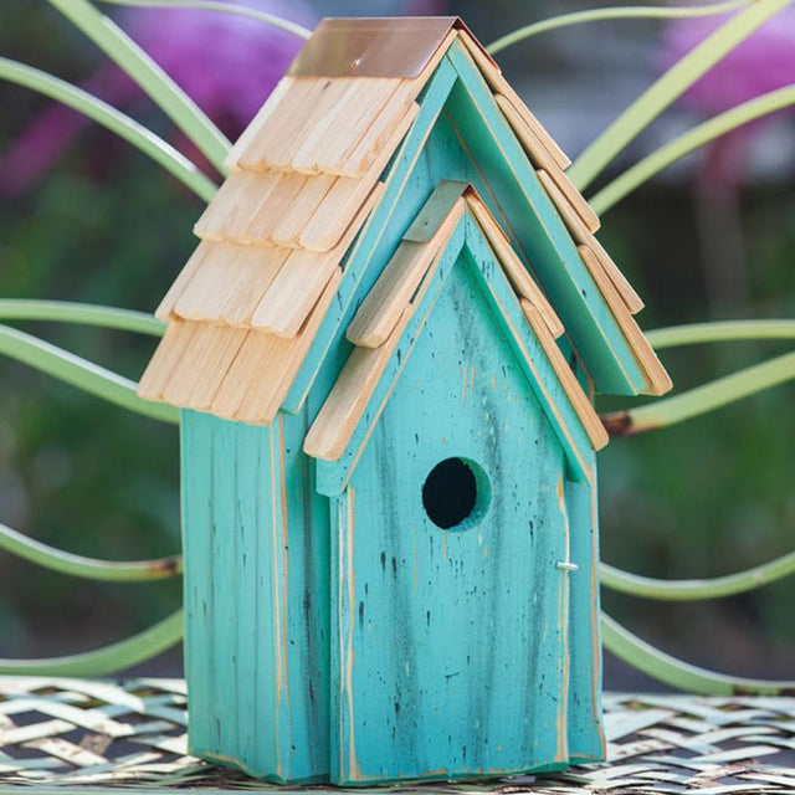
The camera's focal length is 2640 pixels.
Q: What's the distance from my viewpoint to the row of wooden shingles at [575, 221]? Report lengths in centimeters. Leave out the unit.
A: 111.2
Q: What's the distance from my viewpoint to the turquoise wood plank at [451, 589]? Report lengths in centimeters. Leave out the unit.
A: 110.7
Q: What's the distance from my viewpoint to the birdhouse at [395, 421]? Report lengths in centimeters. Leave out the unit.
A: 109.1
